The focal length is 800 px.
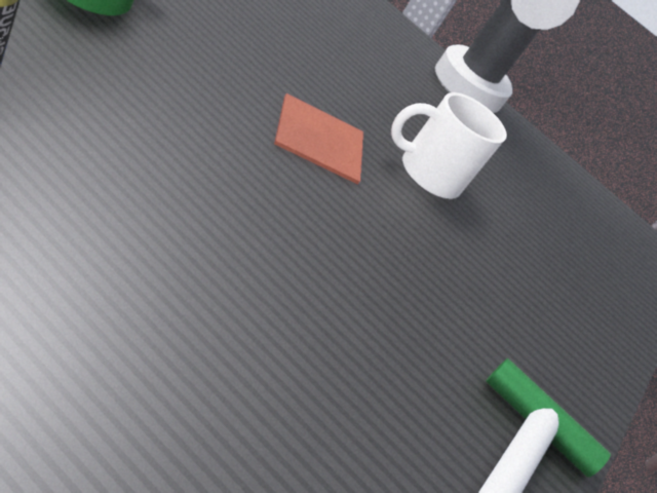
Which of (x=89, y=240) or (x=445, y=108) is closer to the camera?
(x=89, y=240)

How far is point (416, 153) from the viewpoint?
0.847 meters

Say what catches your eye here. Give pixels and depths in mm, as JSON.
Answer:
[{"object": "hammer", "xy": [538, 433], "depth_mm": 623}, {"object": "tile", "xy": [320, 139], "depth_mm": 806}, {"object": "mug", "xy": [449, 144], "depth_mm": 816}]

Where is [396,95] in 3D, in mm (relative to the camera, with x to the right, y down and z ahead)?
(82, -183, 971)

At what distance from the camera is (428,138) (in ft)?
2.732

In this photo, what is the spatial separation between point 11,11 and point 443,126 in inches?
17.15

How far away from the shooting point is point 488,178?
3.078ft

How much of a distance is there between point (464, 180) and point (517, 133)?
26.5 cm

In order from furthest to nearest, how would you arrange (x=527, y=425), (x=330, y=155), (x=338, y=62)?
(x=338, y=62) > (x=330, y=155) > (x=527, y=425)

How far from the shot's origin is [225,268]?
61.6 centimetres

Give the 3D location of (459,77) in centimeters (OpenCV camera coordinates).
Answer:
(16.8, -21.7, 103.3)

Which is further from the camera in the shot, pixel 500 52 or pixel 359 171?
pixel 500 52

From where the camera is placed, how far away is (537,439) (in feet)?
2.028

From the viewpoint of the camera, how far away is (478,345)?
0.707m

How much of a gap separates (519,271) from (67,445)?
0.516m

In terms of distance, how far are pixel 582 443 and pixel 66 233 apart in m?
0.429

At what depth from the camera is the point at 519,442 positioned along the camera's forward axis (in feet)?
2.009

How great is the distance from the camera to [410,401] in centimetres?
61.6
